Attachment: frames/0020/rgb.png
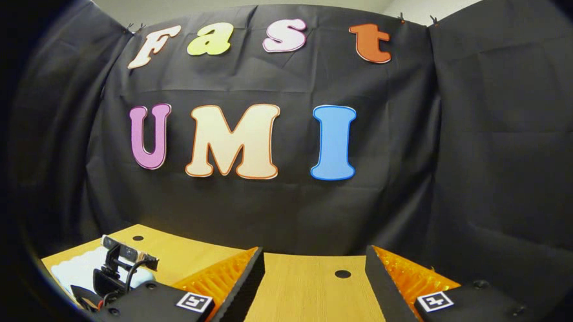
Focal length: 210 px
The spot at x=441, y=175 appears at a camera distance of 29.1 inches.
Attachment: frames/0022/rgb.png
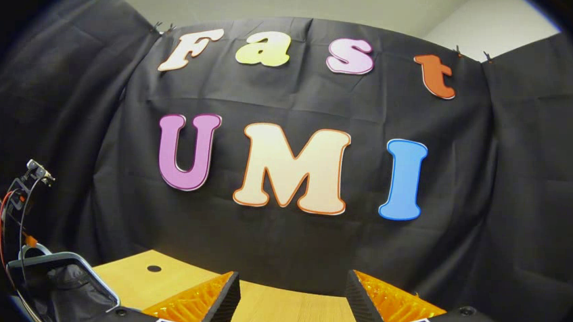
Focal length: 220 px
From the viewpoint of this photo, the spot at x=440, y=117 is 28.8 inches away.
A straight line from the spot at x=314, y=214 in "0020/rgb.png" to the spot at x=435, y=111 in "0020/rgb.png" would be 30.8 inches long.
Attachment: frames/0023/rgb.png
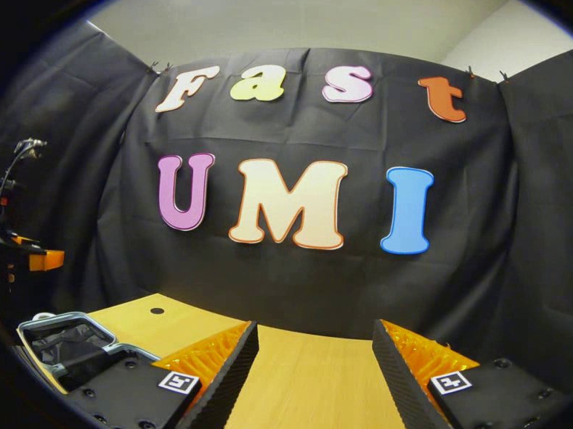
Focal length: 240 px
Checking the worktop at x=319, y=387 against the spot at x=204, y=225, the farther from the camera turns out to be the spot at x=204, y=225.
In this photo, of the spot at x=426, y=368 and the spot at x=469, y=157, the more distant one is the spot at x=469, y=157.
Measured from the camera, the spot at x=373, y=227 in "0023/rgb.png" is 28.4 inches away.
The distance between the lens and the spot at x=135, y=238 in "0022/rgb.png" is 30.1 inches.
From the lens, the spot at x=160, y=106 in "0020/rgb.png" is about 30.6 inches away.
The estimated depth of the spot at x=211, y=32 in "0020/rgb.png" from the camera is 34.0 inches.
